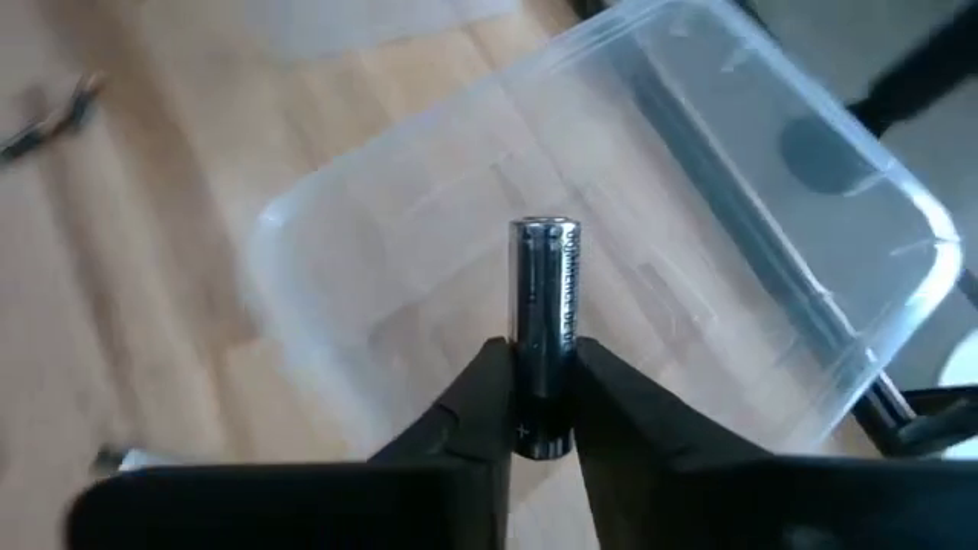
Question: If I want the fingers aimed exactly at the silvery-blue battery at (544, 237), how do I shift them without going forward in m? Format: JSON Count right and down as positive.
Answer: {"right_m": -0.002, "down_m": -0.030}

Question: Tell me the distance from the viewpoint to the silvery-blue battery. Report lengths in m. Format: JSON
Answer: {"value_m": 0.094}

